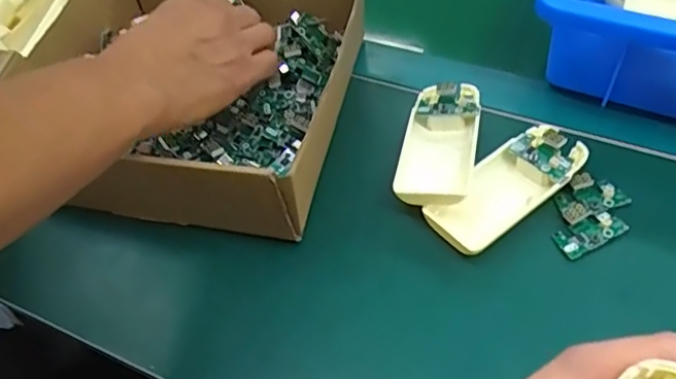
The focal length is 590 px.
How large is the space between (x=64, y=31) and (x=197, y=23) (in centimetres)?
14.6

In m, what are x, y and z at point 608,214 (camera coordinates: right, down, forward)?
(0.160, 0.015, 0.348)

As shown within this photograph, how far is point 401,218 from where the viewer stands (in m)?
0.360

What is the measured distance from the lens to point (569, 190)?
0.359 m

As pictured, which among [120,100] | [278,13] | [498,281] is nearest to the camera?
[120,100]

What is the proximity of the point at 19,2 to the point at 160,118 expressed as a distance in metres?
0.258

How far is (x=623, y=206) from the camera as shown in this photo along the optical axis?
35.1cm

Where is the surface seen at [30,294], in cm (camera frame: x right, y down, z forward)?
(-18.2, 6.2, 34.8)

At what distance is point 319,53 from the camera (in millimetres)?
435

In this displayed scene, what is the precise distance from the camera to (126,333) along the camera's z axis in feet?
1.200

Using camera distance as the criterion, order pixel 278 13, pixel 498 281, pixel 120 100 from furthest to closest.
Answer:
1. pixel 278 13
2. pixel 498 281
3. pixel 120 100

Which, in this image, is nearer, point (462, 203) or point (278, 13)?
point (462, 203)

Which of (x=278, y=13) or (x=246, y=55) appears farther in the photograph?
(x=278, y=13)

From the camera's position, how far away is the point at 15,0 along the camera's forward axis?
46.6cm

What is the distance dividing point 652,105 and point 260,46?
0.255 meters

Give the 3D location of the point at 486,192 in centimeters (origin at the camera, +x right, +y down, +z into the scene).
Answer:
(8.8, 0.2, 34.6)

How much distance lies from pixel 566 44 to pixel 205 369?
312 millimetres

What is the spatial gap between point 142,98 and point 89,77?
0.088ft

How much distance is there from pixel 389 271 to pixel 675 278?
15.9 centimetres

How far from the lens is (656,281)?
0.324 meters

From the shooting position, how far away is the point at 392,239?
1.182ft

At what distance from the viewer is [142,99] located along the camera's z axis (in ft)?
0.971

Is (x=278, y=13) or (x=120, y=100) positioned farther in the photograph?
(x=278, y=13)
